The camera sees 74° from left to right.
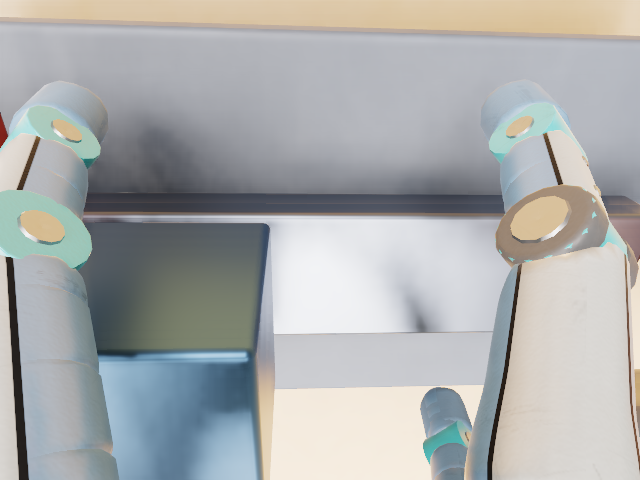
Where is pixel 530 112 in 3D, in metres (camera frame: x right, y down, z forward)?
(0.042, -0.025, 0.084)

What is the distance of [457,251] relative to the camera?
5.49 inches

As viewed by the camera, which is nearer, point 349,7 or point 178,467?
point 178,467

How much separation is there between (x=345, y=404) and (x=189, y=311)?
0.683 ft

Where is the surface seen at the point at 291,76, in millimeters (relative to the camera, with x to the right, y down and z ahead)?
(-9, -50, 128)

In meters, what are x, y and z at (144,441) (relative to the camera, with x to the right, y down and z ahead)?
(-0.034, 0.039, 0.081)

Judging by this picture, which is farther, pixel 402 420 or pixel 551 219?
pixel 402 420

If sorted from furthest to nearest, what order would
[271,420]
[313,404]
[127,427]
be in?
1. [313,404]
2. [271,420]
3. [127,427]

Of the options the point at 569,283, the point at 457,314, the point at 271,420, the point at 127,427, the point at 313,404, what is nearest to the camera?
the point at 569,283

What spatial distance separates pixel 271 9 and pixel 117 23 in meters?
0.056

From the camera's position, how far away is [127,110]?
13.0 cm

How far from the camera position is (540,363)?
1.91 inches

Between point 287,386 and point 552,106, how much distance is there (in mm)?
158

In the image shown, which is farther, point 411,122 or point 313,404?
point 313,404

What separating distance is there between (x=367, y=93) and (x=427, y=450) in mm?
114

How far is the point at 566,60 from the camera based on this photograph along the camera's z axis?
130 millimetres

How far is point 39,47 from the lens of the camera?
4.75 inches

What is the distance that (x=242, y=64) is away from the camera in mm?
126

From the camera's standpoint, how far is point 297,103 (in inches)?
5.20

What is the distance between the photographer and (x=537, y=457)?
0.042m

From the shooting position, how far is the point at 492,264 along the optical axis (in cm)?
14.3

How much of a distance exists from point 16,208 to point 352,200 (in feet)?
0.321

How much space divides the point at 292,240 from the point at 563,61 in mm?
101
